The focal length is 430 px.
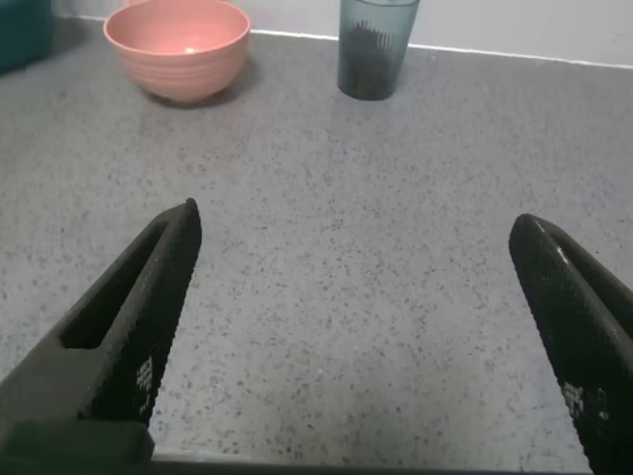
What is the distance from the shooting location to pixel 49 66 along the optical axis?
0.52 meters

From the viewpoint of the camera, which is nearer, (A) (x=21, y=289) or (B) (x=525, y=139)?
(A) (x=21, y=289)

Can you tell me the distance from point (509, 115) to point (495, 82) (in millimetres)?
79

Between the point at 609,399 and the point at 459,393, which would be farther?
the point at 459,393

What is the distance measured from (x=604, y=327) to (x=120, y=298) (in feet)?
0.32

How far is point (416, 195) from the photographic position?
396 mm

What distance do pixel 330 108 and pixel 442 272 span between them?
24.5 centimetres

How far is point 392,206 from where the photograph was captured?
0.39 metres

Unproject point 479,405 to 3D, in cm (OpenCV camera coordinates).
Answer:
(10.2, 10.5, 26.5)

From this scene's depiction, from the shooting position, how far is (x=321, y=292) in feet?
1.04

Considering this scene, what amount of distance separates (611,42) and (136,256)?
0.73 m

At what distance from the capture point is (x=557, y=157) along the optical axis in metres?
0.45

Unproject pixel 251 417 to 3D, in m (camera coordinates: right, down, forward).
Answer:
(-0.039, 0.107, 0.253)

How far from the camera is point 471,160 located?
439mm

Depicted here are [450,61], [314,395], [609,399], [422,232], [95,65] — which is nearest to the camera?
[609,399]

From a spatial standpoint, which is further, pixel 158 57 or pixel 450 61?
pixel 450 61

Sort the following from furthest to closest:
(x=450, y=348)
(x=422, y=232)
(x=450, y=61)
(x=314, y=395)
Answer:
1. (x=450, y=61)
2. (x=422, y=232)
3. (x=450, y=348)
4. (x=314, y=395)

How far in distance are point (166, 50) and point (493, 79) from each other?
0.42 metres

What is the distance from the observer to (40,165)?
1.297ft

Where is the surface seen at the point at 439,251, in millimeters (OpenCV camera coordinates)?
(101, 11, 351)

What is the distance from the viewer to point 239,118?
465mm

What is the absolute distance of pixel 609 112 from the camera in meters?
0.52

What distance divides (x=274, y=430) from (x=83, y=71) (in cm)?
48.6
